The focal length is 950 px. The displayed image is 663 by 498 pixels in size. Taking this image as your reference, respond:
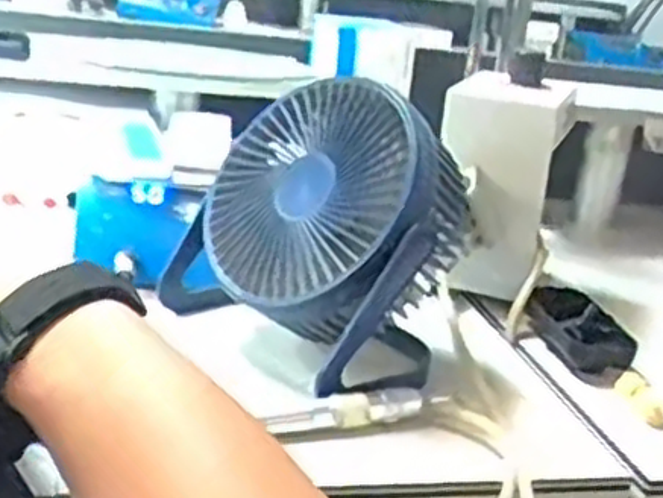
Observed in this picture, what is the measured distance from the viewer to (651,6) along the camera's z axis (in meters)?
2.584

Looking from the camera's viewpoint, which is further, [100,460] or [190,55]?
[190,55]

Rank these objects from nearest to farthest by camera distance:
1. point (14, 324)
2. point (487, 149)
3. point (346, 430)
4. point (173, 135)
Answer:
point (14, 324) → point (346, 430) → point (487, 149) → point (173, 135)

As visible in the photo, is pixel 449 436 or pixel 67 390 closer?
pixel 67 390

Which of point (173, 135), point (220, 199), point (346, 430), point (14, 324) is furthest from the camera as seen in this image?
point (173, 135)

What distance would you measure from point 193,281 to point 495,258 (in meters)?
0.232

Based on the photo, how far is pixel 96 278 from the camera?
381mm

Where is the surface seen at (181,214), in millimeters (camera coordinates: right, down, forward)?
(-112, -26, 715)

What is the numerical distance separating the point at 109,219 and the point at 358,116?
0.697 feet

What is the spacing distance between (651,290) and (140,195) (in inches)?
18.19

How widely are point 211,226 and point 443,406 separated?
0.640ft

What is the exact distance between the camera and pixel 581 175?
103.0 cm

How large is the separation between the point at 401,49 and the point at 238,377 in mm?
409

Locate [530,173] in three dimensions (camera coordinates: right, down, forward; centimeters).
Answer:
(14.9, -5.6, 71.6)

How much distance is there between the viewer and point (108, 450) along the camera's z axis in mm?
315

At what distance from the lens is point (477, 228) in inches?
28.73

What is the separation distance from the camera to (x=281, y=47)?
3.161 ft

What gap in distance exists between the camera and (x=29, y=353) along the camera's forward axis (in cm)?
34.9

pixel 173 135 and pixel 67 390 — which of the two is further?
pixel 173 135

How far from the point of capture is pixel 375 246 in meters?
0.551

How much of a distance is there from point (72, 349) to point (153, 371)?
31 mm

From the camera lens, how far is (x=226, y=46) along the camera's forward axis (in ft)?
3.152

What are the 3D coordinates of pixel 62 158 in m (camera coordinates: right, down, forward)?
(-0.229, -0.077, 0.814)
